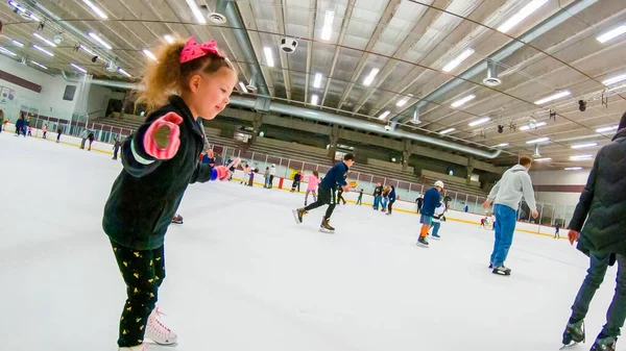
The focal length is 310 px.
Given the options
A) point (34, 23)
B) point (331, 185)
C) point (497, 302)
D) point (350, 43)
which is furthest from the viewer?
point (34, 23)

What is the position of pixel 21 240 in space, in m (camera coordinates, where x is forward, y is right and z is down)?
(1.88, -1.75, 0.39)

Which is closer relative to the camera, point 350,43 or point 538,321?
point 538,321

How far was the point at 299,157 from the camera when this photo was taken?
989 inches

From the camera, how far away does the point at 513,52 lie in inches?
401

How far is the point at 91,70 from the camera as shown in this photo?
23391 millimetres

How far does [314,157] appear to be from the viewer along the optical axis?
25.5m

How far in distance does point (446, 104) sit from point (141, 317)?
1676 centimetres

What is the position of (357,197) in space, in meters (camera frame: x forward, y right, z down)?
(17.16, 2.42, 1.20)

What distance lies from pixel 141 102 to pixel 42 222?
1.85 meters

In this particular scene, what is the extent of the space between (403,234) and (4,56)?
101ft

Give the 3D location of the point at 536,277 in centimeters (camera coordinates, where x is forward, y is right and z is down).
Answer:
(374, 266, 122)

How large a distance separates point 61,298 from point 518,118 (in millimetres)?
18601

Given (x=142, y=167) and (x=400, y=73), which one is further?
(x=400, y=73)

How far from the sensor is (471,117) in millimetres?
17484

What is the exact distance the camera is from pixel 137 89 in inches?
47.6

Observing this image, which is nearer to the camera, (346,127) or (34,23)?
(34,23)

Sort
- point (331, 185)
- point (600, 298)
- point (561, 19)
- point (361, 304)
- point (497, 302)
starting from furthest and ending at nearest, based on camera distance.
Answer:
1. point (561, 19)
2. point (331, 185)
3. point (600, 298)
4. point (497, 302)
5. point (361, 304)

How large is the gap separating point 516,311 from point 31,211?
3855 mm

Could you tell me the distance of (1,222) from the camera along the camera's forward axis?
84.4 inches

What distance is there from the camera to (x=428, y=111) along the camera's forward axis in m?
18.2

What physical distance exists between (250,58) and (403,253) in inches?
504

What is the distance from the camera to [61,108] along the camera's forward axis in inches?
1019
